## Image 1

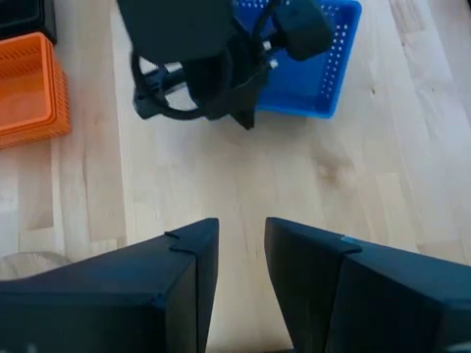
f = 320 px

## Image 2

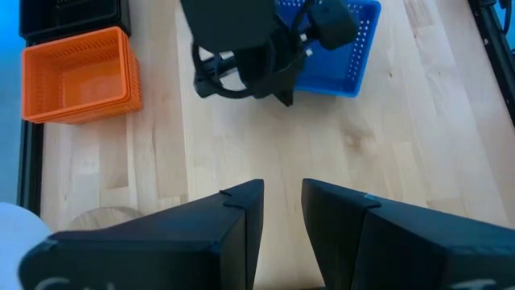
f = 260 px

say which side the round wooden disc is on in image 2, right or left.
left
